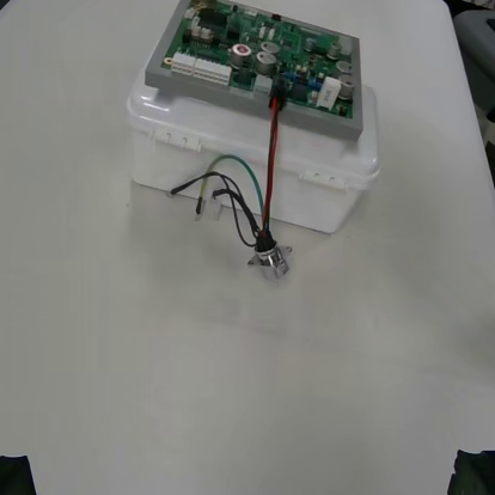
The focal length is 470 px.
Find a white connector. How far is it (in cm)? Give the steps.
Pixel: (201, 69)
Opposite edges: (194, 66), (230, 76)
Span in the image = √((230 - 194)² + (76 - 66)²) = 37 px
Actual span ≈ 3.2 cm
Distance from the camera = focal length · actual span / span in the image = 470 · 3.2 / 37 = 40.6 cm
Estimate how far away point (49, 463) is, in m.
0.34
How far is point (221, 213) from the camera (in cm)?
51.4
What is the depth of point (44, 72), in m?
0.58
